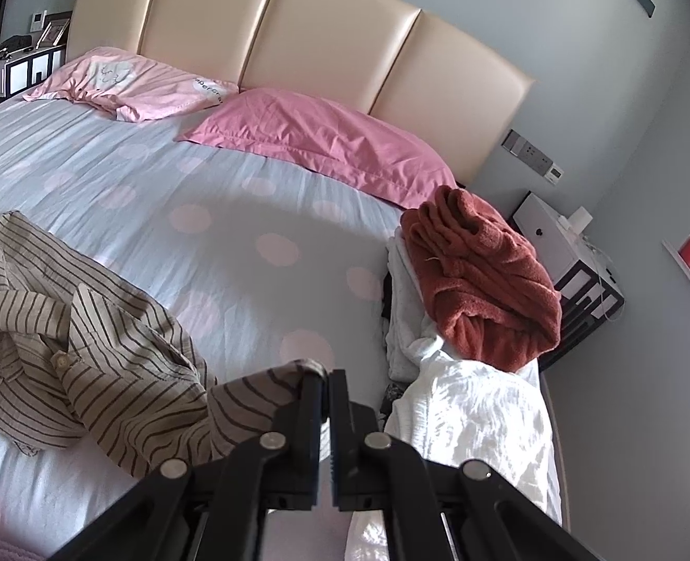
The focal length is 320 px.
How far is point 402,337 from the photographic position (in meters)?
0.401

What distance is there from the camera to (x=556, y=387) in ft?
3.944

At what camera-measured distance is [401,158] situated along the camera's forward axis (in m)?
0.762

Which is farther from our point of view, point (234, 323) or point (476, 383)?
point (234, 323)

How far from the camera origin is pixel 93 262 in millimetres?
330

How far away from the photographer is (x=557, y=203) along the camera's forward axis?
4.182ft

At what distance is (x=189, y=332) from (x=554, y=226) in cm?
124.2

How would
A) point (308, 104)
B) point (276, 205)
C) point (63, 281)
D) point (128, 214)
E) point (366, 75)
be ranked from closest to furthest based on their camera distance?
1. point (63, 281)
2. point (128, 214)
3. point (276, 205)
4. point (308, 104)
5. point (366, 75)

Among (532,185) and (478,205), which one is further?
(532,185)

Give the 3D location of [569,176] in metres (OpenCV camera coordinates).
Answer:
(1.051, -0.491, 1.172)

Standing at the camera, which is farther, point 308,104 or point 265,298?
point 308,104

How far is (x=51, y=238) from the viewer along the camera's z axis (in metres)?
0.326

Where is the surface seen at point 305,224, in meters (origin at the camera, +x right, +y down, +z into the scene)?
(-0.071, -0.102, 0.579)

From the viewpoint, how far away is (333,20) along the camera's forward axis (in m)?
0.785

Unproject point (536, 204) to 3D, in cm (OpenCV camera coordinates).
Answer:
(82.0, -32.7, 117.8)

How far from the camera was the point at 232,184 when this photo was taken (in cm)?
58.3

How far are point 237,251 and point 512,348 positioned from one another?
429 mm

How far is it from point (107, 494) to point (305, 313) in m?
0.338

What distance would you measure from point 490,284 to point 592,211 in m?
1.453

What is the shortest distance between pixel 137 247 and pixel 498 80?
3.833ft

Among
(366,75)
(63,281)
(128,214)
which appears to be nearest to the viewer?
(63,281)

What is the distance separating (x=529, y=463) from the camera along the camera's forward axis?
297mm

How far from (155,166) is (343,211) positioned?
40.3cm
